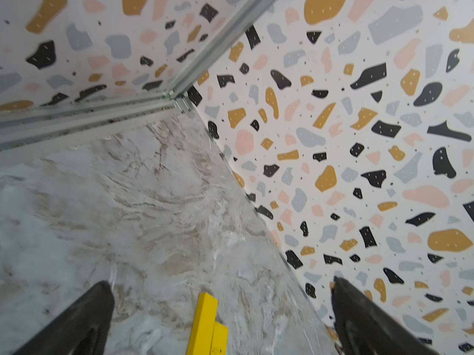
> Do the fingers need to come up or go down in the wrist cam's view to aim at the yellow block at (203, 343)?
down
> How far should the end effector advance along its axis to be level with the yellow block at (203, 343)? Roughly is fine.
about 0.11 meters
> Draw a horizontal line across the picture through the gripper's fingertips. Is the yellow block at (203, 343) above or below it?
below
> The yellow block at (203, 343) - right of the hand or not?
no
